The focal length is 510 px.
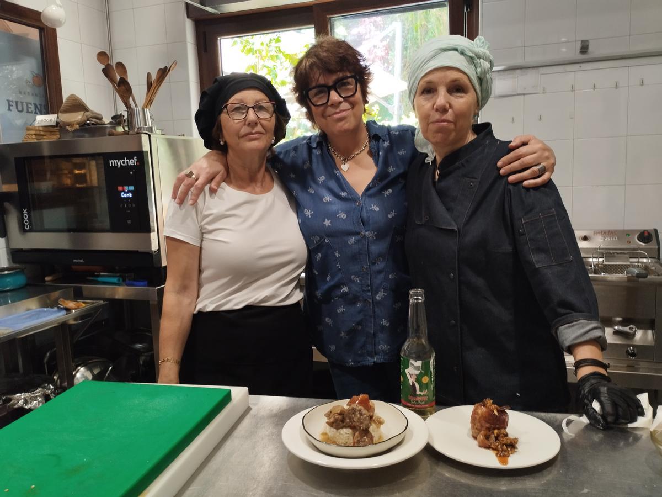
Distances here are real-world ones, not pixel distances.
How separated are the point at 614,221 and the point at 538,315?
1.53 meters

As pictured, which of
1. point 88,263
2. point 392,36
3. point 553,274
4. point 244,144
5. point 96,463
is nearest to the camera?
point 96,463

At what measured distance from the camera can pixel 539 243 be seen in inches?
41.3

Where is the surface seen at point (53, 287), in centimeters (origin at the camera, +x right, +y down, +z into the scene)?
(-122, 17, 226)

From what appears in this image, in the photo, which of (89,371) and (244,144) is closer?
(244,144)

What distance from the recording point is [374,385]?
145cm

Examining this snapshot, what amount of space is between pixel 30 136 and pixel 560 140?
240 centimetres

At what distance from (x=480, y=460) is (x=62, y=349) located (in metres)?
1.97

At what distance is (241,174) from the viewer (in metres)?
1.46

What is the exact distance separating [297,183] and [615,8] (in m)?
1.77

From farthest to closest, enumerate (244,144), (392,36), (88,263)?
(392,36)
(88,263)
(244,144)

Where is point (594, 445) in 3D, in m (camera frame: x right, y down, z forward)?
(0.42, 0.32, 0.83)

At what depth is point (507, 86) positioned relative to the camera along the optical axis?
2.44 m

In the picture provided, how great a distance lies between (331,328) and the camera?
1430 millimetres

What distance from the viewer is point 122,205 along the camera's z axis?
7.04ft

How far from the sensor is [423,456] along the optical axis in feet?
2.70

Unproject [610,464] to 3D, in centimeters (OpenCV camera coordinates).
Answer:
(42, 32, 77)

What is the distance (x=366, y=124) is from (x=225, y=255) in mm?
572

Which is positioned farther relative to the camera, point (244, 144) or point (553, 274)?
point (244, 144)

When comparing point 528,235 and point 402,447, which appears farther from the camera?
point 528,235

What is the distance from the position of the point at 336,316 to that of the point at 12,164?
1.76 m

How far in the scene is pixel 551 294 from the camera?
3.30ft

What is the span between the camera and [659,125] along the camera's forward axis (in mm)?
2262
